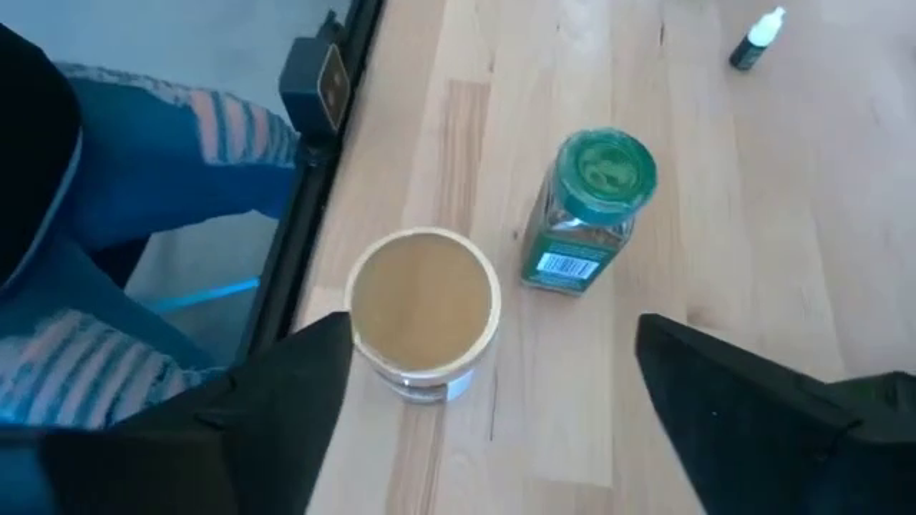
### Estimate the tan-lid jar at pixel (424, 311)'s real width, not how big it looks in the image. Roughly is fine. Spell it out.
Fifty-nine millimetres

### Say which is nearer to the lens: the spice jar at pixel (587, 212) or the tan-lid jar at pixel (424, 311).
The tan-lid jar

